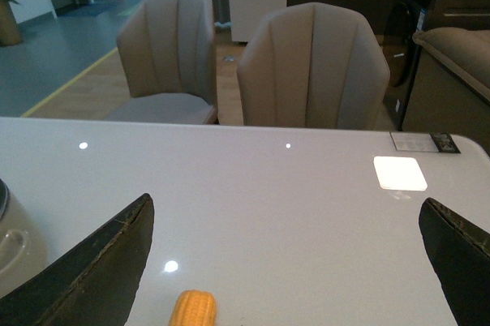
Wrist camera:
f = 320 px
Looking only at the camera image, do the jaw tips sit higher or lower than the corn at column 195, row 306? higher
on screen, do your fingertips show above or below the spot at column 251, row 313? above
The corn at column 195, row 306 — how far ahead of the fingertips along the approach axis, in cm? approx. 15.0 cm
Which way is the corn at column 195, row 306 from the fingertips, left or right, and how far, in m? 0.083 m to the left
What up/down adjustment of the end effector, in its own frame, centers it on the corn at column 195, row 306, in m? 0.293 m down
